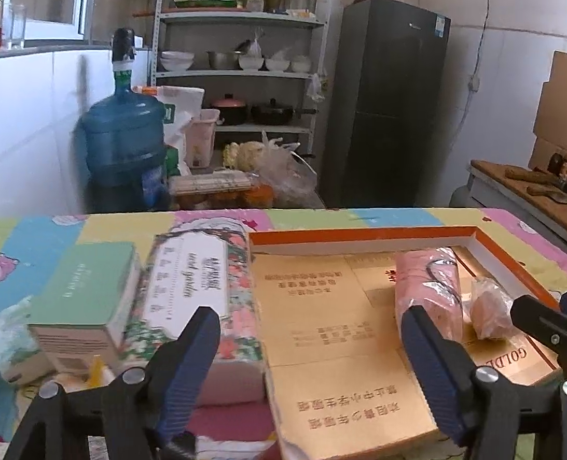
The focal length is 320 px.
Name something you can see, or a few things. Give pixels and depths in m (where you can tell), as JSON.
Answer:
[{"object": "floral tissue pack", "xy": [197, 280], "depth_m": 0.207}, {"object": "clear bag", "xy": [490, 311]}, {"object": "blue water jug", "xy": [124, 145]}, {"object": "pink wrapped pack", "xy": [425, 280], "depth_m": 0.230}, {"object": "green box", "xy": [88, 285], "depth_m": 0.180}, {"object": "orange-rimmed shallow box", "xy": [358, 234], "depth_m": 0.338}]

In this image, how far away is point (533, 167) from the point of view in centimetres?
121.9

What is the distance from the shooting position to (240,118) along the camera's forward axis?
187.2 cm

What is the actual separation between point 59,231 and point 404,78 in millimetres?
1841

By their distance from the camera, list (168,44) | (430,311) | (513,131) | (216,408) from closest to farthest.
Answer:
(216,408), (430,311), (513,131), (168,44)

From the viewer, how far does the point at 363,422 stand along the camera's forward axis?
0.174 metres

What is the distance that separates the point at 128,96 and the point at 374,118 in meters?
1.395

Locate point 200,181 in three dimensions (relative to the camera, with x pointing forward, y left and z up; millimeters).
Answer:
(930, 251, 146)

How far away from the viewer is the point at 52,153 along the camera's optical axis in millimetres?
613

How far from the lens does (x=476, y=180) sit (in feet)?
3.515

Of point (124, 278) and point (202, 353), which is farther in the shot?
point (124, 278)

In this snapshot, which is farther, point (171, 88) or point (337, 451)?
point (171, 88)

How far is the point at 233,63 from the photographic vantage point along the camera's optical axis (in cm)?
169.4

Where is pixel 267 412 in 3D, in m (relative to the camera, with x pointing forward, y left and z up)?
(0.183, 0.012, -0.118)

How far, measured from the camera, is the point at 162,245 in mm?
246

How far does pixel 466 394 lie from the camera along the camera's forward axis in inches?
2.48

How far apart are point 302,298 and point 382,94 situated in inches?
67.35

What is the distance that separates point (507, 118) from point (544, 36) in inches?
21.56
